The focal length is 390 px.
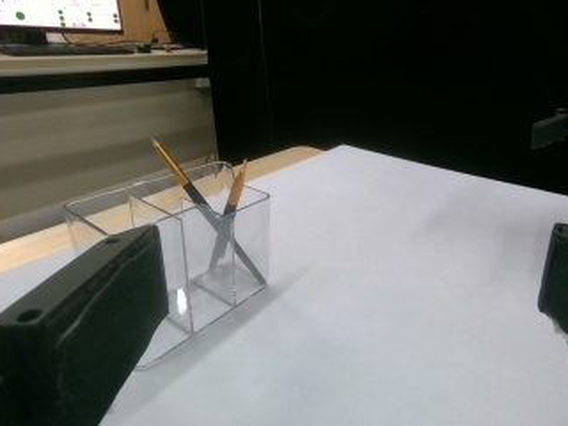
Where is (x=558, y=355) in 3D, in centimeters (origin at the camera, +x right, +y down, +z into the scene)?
(19.9, 10.4, 26.2)

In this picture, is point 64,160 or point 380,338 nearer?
point 380,338

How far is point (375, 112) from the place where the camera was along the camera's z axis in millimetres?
1465

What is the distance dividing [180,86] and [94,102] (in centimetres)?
41.9

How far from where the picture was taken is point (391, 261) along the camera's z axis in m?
0.374

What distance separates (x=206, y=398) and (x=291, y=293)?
4.52 inches

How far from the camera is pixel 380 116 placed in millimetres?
1455

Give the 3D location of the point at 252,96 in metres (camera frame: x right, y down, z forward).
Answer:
(-0.124, -0.480, 1.595)

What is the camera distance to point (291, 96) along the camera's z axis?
5.595ft

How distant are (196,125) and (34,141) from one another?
2.421 ft

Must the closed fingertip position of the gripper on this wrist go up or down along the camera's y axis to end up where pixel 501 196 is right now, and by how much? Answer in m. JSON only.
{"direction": "up", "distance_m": 0.031}

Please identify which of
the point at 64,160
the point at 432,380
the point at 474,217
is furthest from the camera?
the point at 64,160

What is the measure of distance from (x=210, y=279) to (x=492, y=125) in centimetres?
120.6

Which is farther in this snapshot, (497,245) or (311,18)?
(311,18)

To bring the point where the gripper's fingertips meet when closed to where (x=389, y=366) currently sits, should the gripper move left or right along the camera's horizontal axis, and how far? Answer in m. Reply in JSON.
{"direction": "right", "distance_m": 0.052}

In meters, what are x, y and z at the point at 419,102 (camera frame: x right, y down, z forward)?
(0.484, -0.395, 1.327)

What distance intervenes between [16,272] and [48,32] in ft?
5.121

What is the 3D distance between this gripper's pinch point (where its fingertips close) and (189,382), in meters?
0.184

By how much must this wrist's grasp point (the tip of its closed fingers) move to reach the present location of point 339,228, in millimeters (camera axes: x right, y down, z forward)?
(45, 11, 323)

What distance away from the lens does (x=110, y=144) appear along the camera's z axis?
1624mm

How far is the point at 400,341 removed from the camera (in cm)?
27.5

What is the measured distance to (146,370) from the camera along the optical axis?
253mm

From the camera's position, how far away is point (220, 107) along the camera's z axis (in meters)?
1.501

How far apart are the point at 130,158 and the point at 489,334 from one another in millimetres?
1686

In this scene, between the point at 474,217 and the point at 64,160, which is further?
the point at 64,160

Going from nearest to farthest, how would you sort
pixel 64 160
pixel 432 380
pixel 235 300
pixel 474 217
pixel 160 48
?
pixel 432 380
pixel 235 300
pixel 474 217
pixel 64 160
pixel 160 48

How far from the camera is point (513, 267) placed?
1.196ft
